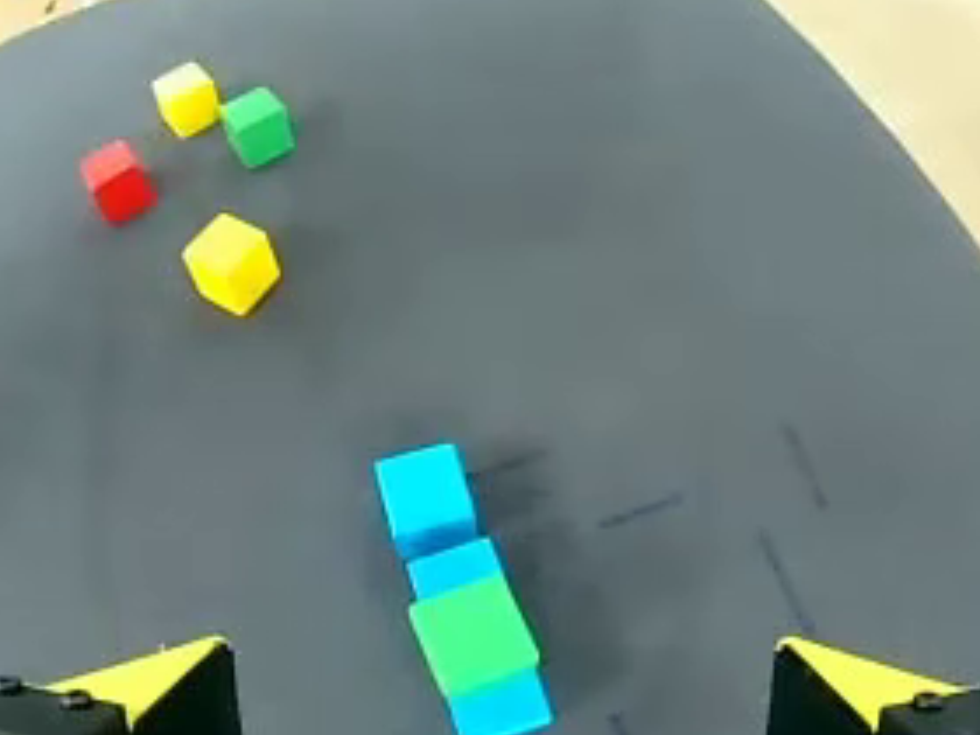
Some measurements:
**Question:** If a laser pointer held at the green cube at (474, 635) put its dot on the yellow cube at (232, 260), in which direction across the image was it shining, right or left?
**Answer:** left

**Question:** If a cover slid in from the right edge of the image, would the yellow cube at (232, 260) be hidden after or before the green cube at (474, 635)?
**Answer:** after

